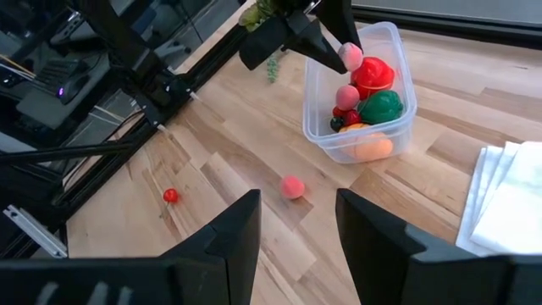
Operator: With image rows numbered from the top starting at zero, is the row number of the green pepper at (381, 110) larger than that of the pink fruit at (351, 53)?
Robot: Yes.
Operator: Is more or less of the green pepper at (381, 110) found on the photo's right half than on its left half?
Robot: More.
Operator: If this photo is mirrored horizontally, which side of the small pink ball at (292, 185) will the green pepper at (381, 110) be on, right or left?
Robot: Left.
